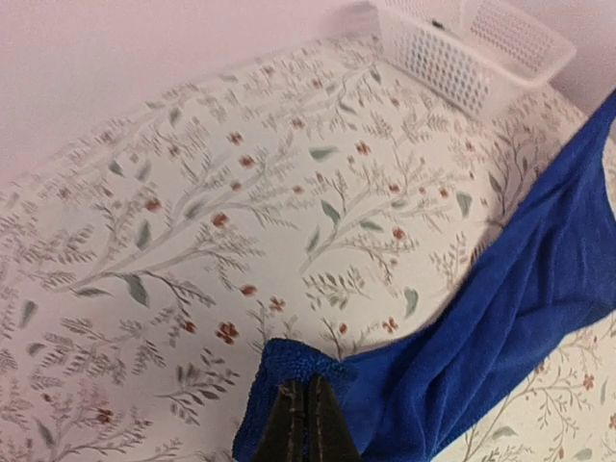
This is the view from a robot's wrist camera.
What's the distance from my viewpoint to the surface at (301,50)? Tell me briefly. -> It's 46.4 cm away.
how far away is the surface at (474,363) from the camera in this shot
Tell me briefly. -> 21.9 cm.
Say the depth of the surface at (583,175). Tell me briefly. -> 30.1 cm or so.
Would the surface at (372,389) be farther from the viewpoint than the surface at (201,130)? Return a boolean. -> false
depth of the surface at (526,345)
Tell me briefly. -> The depth is 22.7 cm.
